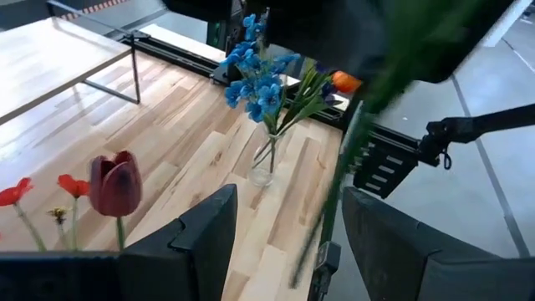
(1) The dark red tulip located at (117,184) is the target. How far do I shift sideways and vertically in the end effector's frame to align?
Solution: Move 11 centimeters left and 3 centimeters down.
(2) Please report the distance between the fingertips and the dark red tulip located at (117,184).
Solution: It measures 13 centimeters.
